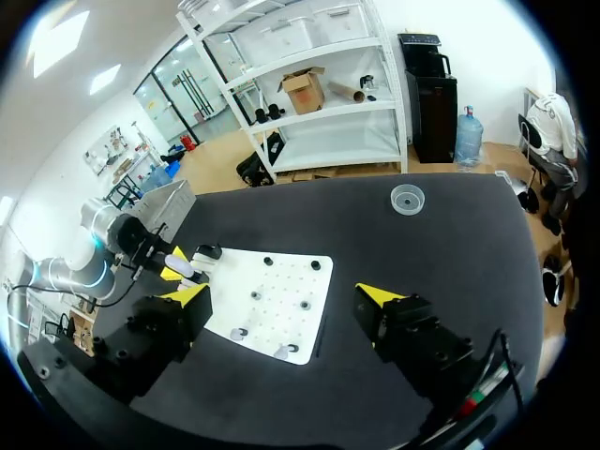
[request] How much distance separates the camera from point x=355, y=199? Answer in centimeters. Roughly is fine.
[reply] 35
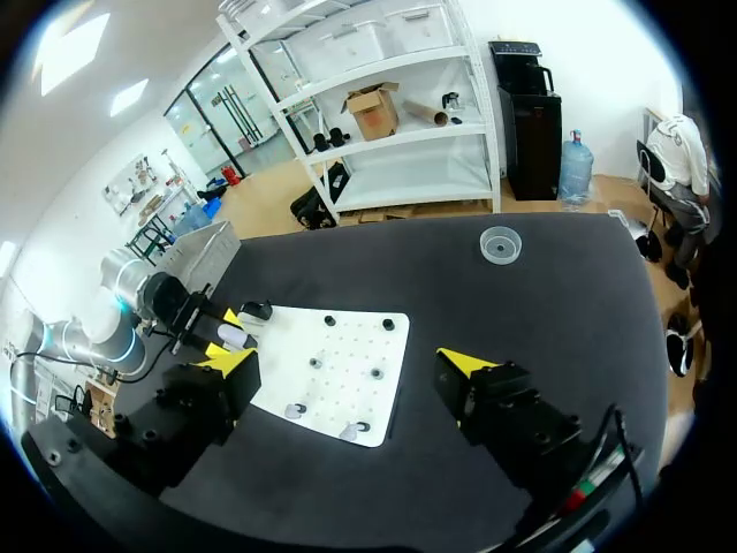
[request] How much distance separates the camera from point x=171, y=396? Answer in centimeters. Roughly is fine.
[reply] 5
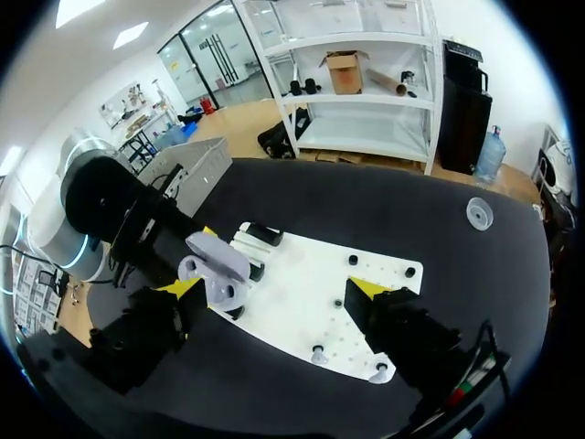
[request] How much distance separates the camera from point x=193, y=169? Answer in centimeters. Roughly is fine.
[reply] 38
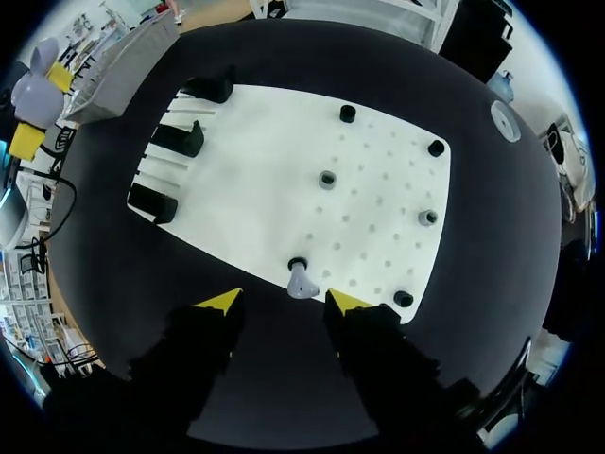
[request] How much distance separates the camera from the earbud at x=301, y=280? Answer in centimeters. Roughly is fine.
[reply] 10
